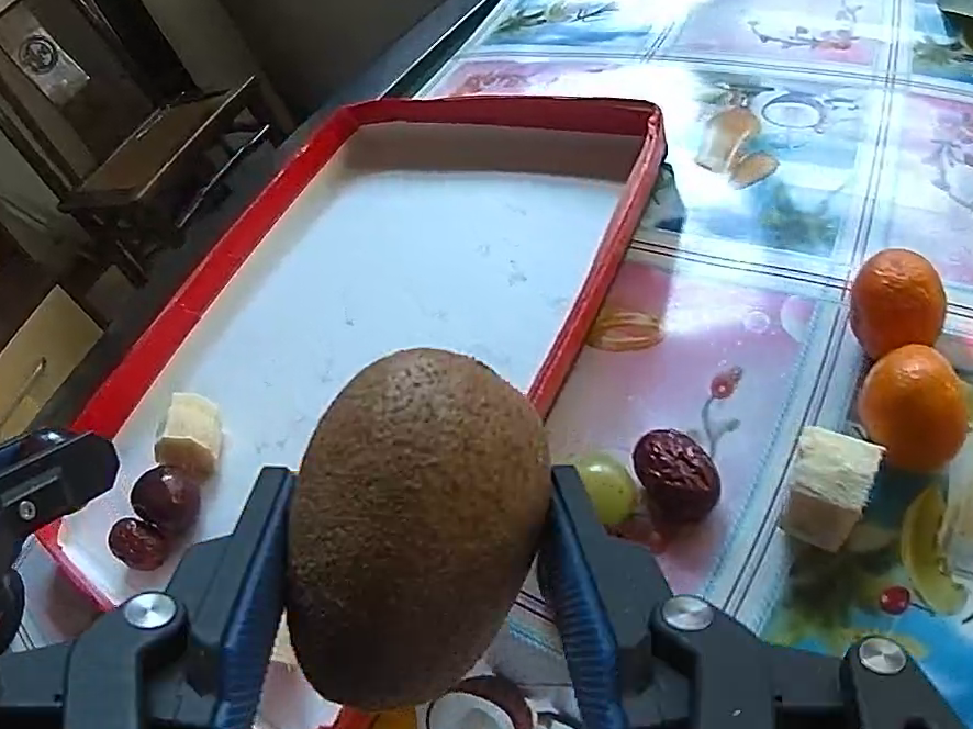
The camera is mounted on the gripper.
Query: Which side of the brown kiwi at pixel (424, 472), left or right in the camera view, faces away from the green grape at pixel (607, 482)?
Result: left
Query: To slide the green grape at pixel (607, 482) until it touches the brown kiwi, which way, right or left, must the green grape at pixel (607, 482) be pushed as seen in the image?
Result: left
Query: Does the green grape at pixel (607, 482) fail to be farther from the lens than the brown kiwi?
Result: no
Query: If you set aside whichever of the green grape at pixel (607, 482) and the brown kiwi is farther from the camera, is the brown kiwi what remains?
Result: yes
